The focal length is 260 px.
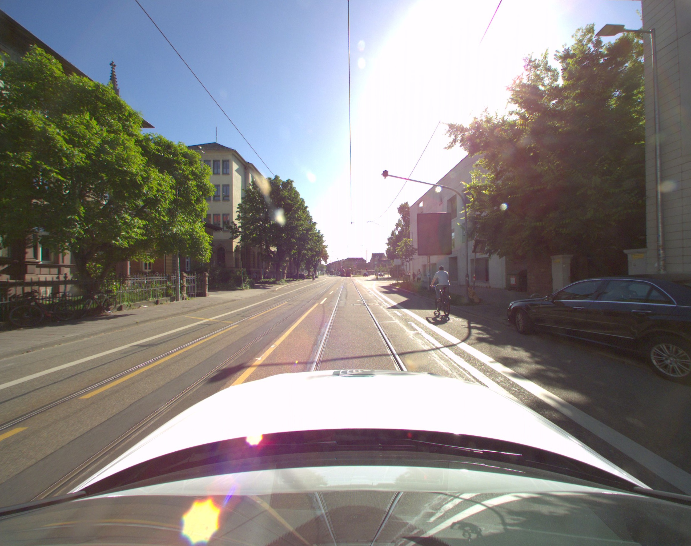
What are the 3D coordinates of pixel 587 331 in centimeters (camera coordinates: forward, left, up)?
(482, -443, -110)

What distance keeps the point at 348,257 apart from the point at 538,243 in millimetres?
60570

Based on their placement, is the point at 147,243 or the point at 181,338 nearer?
the point at 181,338

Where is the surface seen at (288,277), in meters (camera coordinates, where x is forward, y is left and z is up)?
(58.61, 13.93, -1.28)

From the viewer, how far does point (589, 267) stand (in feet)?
43.7

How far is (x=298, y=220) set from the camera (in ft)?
124

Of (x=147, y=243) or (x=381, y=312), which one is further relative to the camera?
(x=147, y=243)

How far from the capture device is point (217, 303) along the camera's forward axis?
588 inches

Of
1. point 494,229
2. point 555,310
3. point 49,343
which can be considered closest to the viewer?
point 555,310

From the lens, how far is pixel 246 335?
6.43m

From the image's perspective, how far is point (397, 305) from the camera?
12823mm

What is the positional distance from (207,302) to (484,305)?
15.0m

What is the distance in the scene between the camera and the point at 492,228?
43.9 ft

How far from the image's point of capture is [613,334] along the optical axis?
14.3 ft

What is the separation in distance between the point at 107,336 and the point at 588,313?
11570 mm

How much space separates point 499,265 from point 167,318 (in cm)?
2094

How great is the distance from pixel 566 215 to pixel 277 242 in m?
30.8

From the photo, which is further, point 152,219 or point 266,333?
point 152,219

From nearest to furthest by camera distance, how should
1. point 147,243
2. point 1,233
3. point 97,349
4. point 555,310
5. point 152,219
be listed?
point 555,310, point 97,349, point 1,233, point 147,243, point 152,219

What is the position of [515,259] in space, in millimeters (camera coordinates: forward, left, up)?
(16596, -10635, 776)

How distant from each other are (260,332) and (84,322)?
7.17m

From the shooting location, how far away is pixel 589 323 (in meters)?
4.74

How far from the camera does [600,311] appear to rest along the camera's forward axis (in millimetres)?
4558
